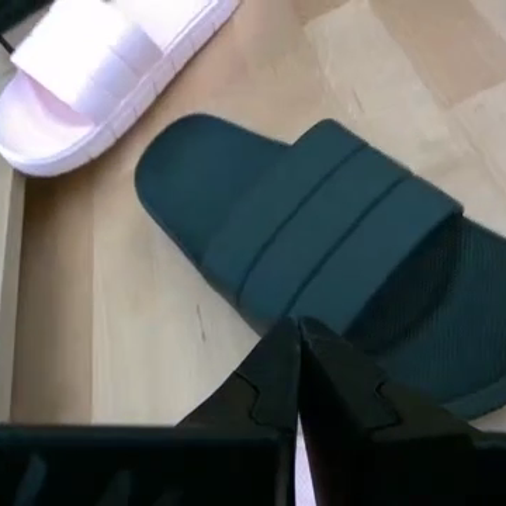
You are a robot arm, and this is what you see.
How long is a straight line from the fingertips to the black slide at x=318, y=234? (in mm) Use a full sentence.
Distance from the claw tips to the black slide at x=318, y=234 is estimated at 73 mm.
